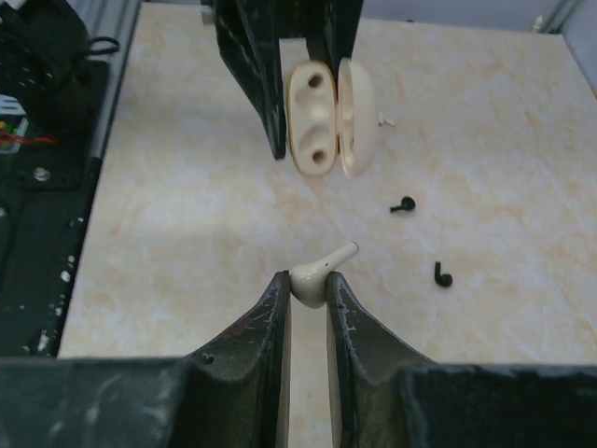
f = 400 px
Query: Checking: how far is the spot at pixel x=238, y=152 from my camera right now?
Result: 49.4 centimetres.
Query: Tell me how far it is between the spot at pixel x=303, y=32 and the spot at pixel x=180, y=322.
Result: 28.2 centimetres.
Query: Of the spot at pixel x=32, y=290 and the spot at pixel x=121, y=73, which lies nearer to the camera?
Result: The spot at pixel x=32, y=290.
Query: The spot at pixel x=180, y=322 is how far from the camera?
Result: 38.9 centimetres.
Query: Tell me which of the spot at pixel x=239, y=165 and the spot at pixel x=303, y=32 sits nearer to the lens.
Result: The spot at pixel x=303, y=32.
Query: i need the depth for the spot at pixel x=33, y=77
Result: 38.7 centimetres.
